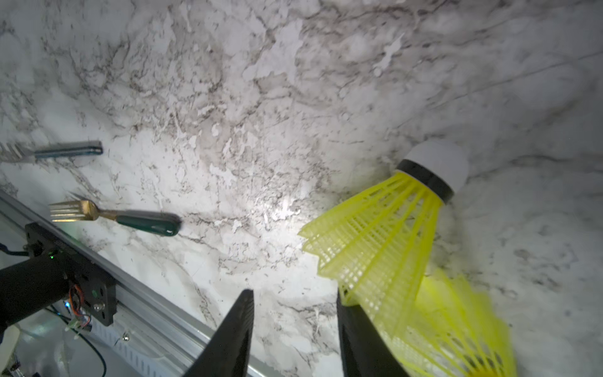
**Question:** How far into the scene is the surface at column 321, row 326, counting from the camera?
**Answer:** About 15.7 cm.

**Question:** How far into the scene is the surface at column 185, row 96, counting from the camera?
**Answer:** About 16.9 cm.

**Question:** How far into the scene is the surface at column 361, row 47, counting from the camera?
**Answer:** About 11.6 cm.

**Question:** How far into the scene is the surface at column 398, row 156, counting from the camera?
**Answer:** About 11.8 cm.

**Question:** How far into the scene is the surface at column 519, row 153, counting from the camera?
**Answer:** About 9.9 cm.

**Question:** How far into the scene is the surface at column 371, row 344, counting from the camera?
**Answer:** About 6.4 cm.

